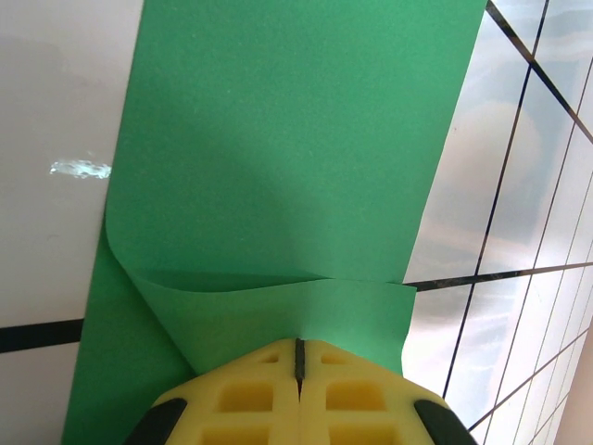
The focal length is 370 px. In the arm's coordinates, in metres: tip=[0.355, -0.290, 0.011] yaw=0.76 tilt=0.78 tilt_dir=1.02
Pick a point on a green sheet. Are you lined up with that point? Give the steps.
Green sheet: at (284, 124)
Spot straight below the gripper: (292, 352)
Gap right in the image ~ -0.002 m
Gap up in the image ~ 0.059 m
Image right, in the arm's axes = (cos(yaw), sin(yaw)) = (cos(0.76), sin(0.76)) = (0.725, 0.689)
Image up, in the arm's axes = (-sin(yaw), cos(yaw)) = (-0.689, 0.725)
Move = gap right * image right + gap up * image up = -0.002 * (0.725, 0.689) + 0.059 * (-0.689, 0.725) = (-0.042, 0.041) m
New position = tip + move = (0.355, -0.290) + (-0.042, 0.041) = (0.313, -0.249) m
Distance to move = sqrt((-0.042)**2 + 0.041**2) = 0.059 m
Lined up (within 0.02 m)? 0.059 >= 0.02, so no
